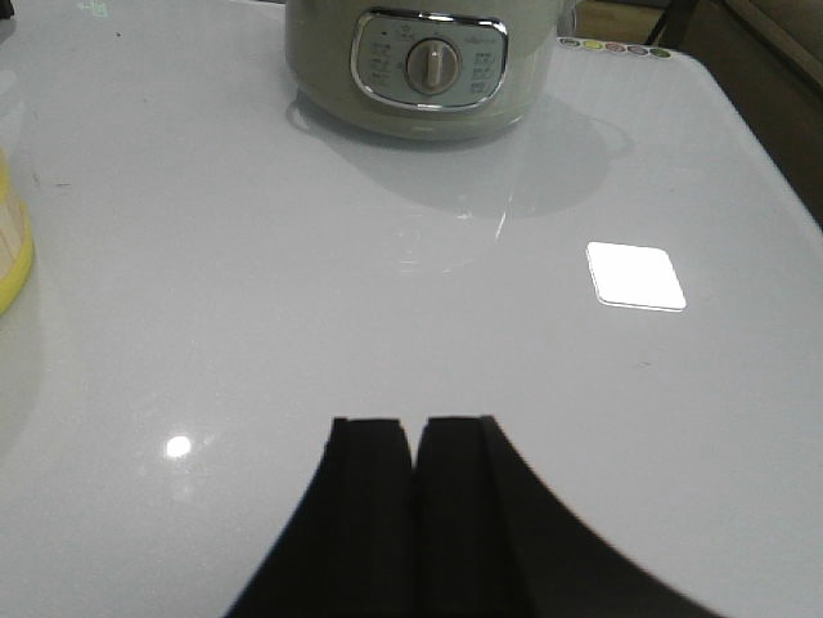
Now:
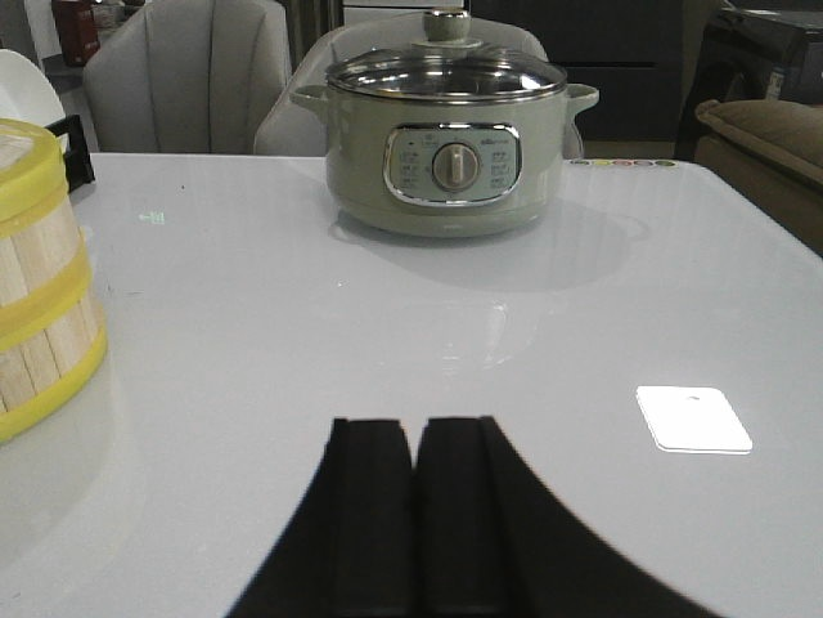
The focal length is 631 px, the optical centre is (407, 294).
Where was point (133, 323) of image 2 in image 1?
[62, 226]
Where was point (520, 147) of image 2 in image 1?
[507, 47]
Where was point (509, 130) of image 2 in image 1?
[497, 27]
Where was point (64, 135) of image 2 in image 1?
out of view
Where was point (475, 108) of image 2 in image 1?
[458, 0]
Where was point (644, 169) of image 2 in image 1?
[638, 57]
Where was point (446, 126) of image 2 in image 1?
[426, 17]
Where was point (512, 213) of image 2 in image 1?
[490, 119]
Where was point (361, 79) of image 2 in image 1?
out of view
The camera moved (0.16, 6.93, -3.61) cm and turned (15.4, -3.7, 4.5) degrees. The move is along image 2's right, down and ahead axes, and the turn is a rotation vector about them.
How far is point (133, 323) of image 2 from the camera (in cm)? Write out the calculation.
Match in image 1: (62, 226)
Lens distortion: small
Corrected for the turn = (62, 226) rotated by (-15.4, 3.7, -4.5) degrees = (112, 421)
Disparity in y = 421 - 323 = 98 px
Pixels from centre = 421 - 294 = 127 px
Depth = (focal length · move down - pixels from centre · move ahead) / disparity = (631 · 6.93 - 127 · (-3.61)) / 98 = (4372.83 - (-458.47)) / 98 = 4831.3 / 98 = 49.3 cm
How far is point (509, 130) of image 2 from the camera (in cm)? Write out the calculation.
Match in image 1: (497, 27)
Lens distortion: small
Corrected for the turn = (497, 27) rotated by (-15.4, 3.7, -4.5) degrees = (517, 202)
Disparity in y = 202 - 130 = 72 px
Pixels from centre = 202 - 294 = -92 px
Depth = (focal length · move down - pixels from centre · move ahead) / disparity = (631 · 6.93 - (-92) · (-3.61)) / 72 = (4372.83 - 332.12) / 72 = 4040.71 / 72 = 56.1 cm
